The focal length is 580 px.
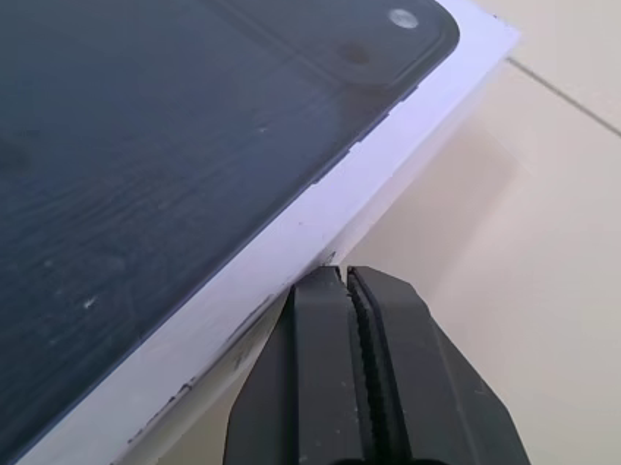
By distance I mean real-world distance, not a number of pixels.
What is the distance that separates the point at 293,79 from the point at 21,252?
0.057 metres

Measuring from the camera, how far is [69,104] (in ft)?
0.308

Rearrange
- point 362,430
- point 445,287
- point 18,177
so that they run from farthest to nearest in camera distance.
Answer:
point 445,287 > point 18,177 > point 362,430

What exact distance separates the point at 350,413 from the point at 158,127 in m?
0.058

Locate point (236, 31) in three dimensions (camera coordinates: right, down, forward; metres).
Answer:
(-0.015, -0.039, 0.113)

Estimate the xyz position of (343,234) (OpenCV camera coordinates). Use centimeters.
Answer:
(0.5, 0.0, 9.7)

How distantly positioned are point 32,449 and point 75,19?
0.247 feet

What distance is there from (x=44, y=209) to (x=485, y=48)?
99 millimetres

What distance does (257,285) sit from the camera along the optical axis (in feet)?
0.280

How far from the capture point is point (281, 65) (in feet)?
0.364

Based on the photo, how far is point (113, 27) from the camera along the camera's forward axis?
10.5 cm

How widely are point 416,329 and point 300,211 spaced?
3.0 centimetres

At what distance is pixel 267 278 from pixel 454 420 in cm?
3.5

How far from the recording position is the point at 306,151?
100 mm

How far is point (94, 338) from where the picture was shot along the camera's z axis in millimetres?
77

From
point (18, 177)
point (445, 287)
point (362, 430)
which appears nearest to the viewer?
point (362, 430)

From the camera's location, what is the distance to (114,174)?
0.089 meters

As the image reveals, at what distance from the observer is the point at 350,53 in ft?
0.386

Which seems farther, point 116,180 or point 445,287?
point 445,287

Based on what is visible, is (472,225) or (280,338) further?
(472,225)

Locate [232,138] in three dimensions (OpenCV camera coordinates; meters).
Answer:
(-0.013, -0.016, 0.099)

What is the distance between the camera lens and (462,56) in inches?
4.97

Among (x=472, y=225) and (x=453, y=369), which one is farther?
(x=472, y=225)
